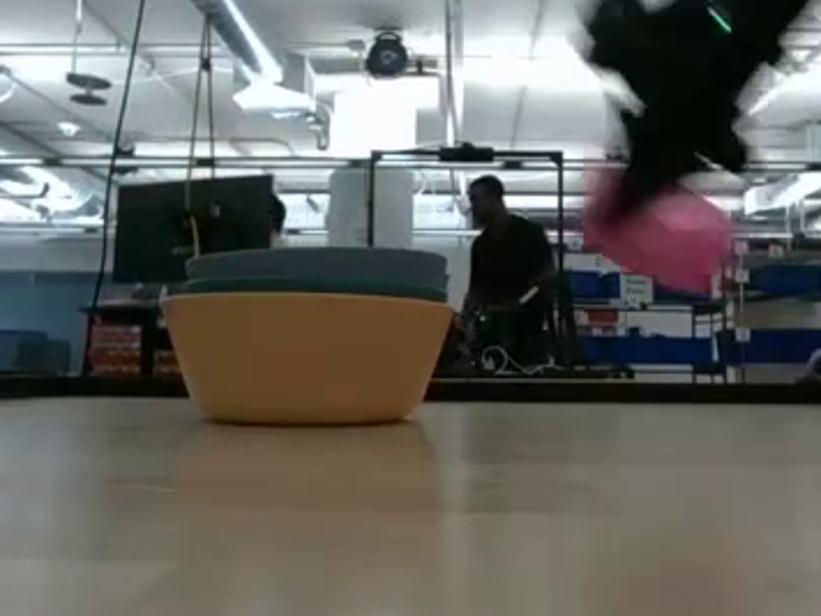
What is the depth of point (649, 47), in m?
0.38
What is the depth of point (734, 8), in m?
0.42
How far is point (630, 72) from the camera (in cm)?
37.8
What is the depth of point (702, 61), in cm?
42.6
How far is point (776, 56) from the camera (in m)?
0.42
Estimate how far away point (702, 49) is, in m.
0.43
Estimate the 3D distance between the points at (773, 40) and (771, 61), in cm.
1.7
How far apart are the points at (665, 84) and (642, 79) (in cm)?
1.3
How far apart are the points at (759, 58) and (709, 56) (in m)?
0.03
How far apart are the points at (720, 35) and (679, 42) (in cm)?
2.6
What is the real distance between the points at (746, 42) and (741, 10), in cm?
1.8
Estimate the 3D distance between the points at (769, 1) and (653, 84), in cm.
10.4
